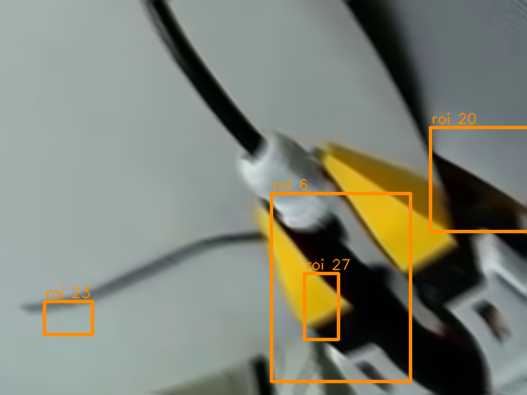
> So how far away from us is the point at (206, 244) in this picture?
39.5 centimetres.
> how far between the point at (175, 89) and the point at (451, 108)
22.7 centimetres.
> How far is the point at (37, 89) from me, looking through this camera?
24.1 centimetres.
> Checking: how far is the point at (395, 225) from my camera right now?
11.9 centimetres.
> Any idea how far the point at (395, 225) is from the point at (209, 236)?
28.5 centimetres.
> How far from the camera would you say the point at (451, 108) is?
31.4 centimetres.
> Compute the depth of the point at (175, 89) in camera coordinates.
26.9 centimetres.
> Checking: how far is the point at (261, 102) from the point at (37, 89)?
16.1 centimetres.
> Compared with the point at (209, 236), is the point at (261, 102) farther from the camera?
No.
